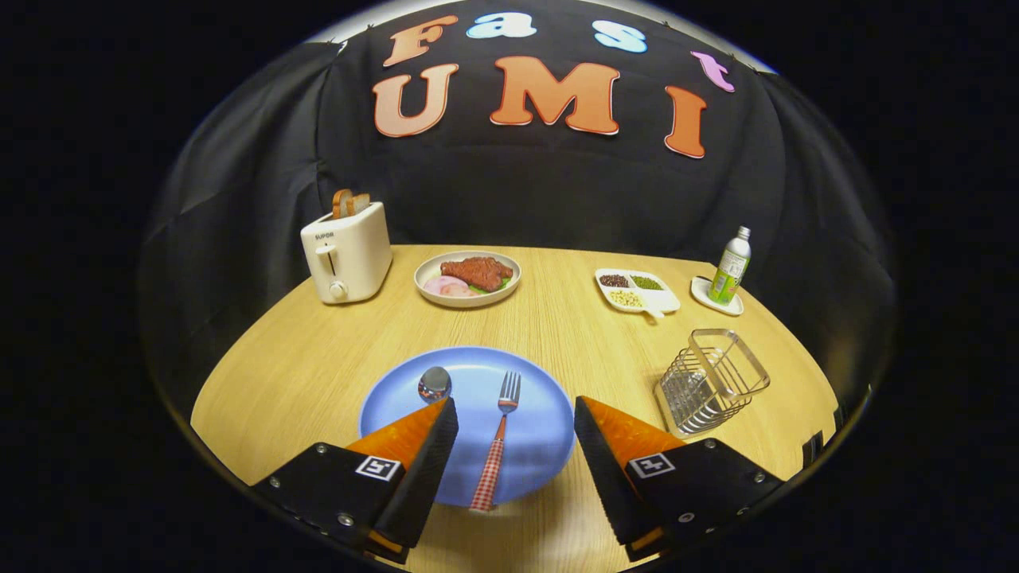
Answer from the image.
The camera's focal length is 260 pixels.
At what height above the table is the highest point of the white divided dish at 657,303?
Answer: about 0.7 inches
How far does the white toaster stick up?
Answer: about 6.4 inches
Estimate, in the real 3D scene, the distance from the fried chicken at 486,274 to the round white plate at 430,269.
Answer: about 4.9 inches
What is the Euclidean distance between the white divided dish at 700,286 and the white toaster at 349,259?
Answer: about 27.8 inches
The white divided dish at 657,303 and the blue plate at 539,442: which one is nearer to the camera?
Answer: the blue plate
